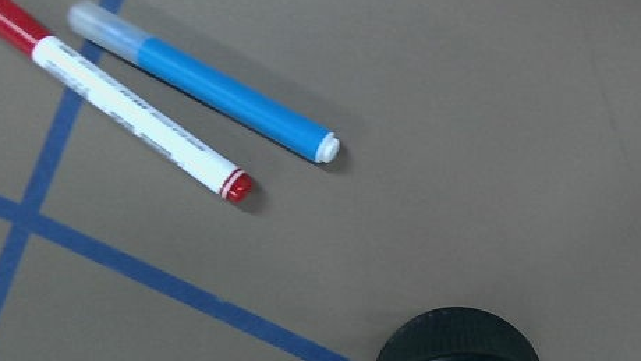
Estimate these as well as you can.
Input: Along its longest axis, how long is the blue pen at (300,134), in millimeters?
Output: Physically, the blue pen at (300,134) is about 135 mm in length.
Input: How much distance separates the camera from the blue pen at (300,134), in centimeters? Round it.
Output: The range from the camera to the blue pen at (300,134) is 29 cm.
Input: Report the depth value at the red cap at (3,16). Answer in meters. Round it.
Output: The z-distance from the camera to the red cap at (3,16) is 0.29 m.
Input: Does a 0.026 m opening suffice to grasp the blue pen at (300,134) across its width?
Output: Yes.
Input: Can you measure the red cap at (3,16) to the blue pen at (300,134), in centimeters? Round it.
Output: The straight-line distance between the red cap at (3,16) and the blue pen at (300,134) is 14 cm.
